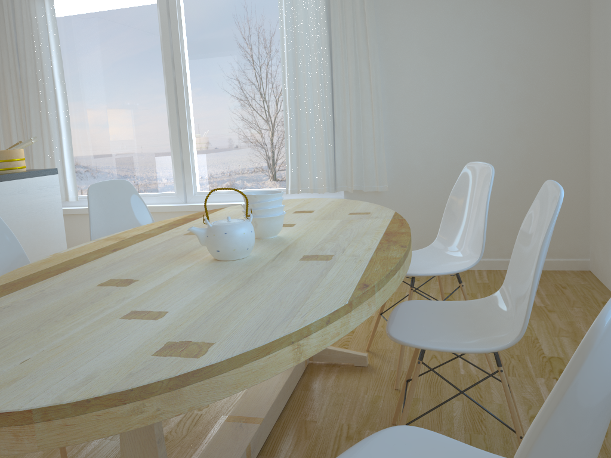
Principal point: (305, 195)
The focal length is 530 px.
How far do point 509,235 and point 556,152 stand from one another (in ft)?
2.16

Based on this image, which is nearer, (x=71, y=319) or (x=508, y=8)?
(x=71, y=319)

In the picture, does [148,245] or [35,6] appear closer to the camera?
[148,245]

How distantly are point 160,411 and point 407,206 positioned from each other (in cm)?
328

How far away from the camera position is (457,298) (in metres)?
3.26

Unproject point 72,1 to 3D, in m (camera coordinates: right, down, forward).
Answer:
(-1.98, -1.65, 4.49)

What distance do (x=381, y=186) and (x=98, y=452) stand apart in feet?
8.42

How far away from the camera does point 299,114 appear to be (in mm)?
3933

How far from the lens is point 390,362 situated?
2441 millimetres

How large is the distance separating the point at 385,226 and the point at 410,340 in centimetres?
50

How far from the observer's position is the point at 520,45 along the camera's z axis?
359cm

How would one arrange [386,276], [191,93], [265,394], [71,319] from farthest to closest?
[191,93]
[265,394]
[386,276]
[71,319]

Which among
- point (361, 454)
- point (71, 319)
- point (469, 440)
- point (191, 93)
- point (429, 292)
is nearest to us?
point (361, 454)

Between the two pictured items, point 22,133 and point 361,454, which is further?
point 22,133

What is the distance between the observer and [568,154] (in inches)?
142

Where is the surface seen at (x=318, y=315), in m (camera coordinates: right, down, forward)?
(0.03, 0.24, 1.04)

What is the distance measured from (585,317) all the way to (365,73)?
2111 mm

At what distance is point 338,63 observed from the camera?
3843 millimetres

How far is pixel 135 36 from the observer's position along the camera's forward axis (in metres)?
4.39

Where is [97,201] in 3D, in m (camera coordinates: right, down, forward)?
(-1.04, 0.03, 2.64)

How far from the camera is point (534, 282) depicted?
1374mm

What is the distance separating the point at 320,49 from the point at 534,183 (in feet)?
5.88

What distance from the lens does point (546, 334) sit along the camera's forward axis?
265 centimetres
